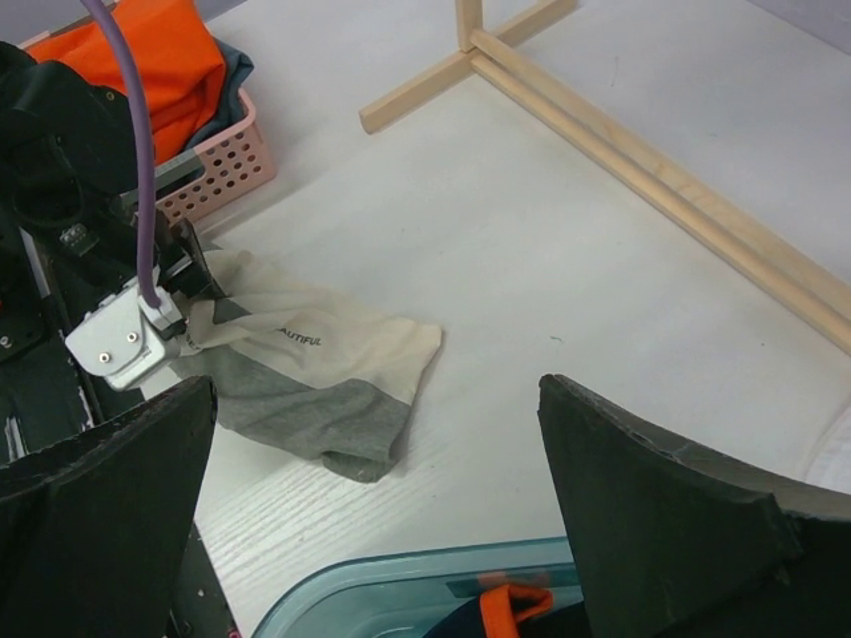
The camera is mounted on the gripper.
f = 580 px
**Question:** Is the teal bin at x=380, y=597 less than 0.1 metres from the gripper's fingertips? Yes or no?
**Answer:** no

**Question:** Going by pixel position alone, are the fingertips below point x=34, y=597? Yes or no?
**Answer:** no

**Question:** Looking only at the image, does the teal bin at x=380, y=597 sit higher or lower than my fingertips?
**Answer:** lower

